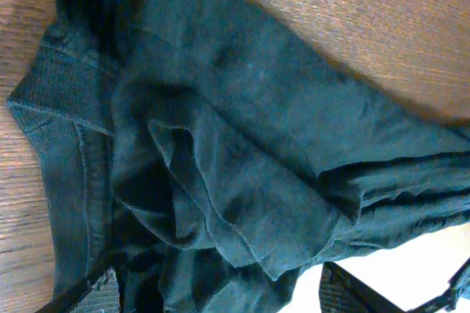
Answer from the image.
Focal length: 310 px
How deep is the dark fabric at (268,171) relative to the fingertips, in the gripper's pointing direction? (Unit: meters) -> Roughly 0.056 meters
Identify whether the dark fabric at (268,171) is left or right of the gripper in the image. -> Right
